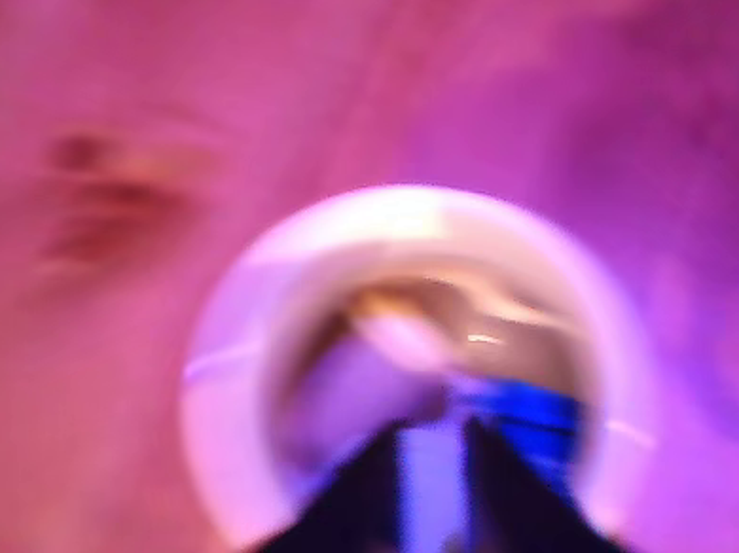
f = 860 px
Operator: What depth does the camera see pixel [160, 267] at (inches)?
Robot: 10.5
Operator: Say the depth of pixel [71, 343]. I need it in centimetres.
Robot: 26.4
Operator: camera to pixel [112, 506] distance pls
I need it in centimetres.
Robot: 24.7
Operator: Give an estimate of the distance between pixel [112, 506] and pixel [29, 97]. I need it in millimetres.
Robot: 139
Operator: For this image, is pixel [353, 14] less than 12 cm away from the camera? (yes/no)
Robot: no
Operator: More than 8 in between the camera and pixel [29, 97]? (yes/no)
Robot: yes
